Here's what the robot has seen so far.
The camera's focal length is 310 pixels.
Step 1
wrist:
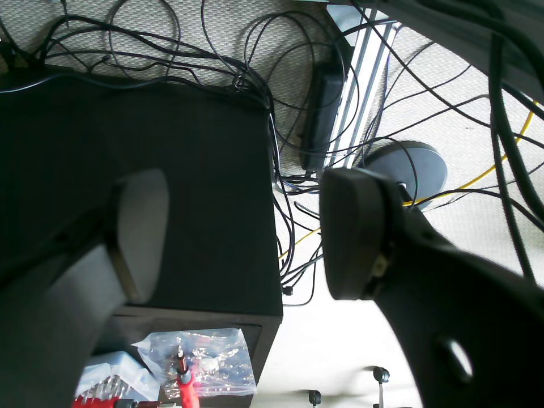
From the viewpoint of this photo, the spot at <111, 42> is 54.5 centimeters away.
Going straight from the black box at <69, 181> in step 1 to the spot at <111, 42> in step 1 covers 35.1 centimeters.
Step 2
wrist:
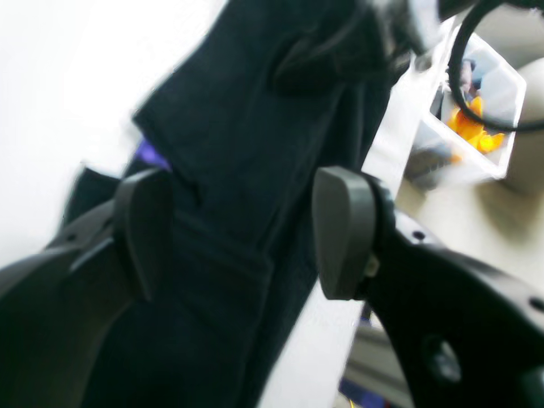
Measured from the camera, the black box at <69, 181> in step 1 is 33.1 centimeters away.
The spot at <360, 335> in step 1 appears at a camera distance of 107.8 centimeters.
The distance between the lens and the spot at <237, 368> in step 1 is 28.8 centimeters.
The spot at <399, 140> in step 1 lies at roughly 71.0 centimeters from the camera.
